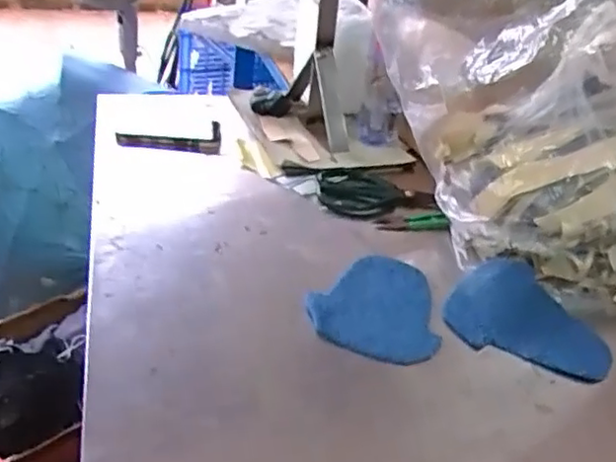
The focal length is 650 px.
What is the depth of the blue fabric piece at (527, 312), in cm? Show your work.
Edge pixels: (480, 264), (598, 382)
True size ≈ 16.1 cm
Apparent size = √((598 - 480)² + (382 - 264)²) = 167 px
Distance = focal length · true size / apparent size = 650 · 16.1 / 167 = 62.7 cm
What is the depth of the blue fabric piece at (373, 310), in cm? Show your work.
Edge pixels: (305, 308), (430, 308)
True size ≈ 12.4 cm
Apparent size = 430 - 305 = 125 px
Distance = focal length · true size / apparent size = 650 · 12.4 / 125 = 64.5 cm
